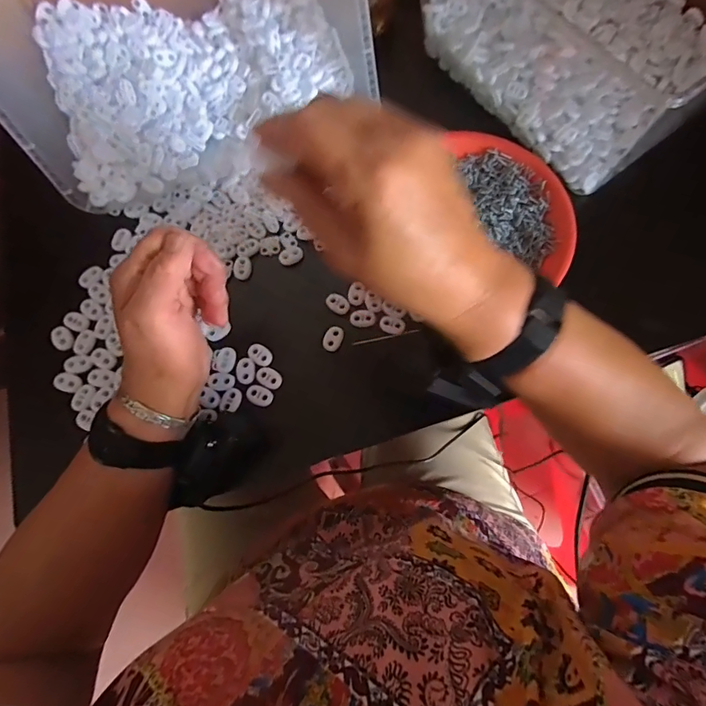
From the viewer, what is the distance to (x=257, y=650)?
0.254 m

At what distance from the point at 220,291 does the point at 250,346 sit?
82mm

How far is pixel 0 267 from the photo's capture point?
1266mm

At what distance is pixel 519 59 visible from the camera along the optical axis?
1.365 ft

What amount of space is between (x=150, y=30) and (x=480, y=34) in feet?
1.055

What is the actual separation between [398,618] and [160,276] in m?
0.239

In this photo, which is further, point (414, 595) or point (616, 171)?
point (616, 171)

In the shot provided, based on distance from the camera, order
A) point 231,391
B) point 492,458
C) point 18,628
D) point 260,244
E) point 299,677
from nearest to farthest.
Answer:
point 299,677
point 18,628
point 231,391
point 260,244
point 492,458

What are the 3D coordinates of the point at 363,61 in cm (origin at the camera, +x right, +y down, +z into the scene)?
(1.2, -26.3, 38.3)

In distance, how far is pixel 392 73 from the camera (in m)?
0.517

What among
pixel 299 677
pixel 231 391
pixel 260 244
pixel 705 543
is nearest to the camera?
pixel 705 543

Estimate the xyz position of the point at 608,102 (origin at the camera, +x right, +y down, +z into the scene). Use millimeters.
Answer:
(261, -255, 413)

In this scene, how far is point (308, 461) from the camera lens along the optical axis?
408mm

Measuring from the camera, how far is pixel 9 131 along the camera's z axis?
1.174ft

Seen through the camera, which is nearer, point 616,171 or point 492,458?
point 616,171

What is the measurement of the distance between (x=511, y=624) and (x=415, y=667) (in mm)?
59

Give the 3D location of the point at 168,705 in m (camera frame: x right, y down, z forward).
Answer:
(-0.091, 0.176, 0.239)

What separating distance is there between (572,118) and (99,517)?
52.1 cm

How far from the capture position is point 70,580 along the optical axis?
1.002ft

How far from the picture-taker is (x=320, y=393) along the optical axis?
0.402 meters

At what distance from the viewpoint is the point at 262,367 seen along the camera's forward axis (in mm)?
390

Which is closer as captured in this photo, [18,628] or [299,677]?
[299,677]

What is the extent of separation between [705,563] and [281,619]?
0.743 feet
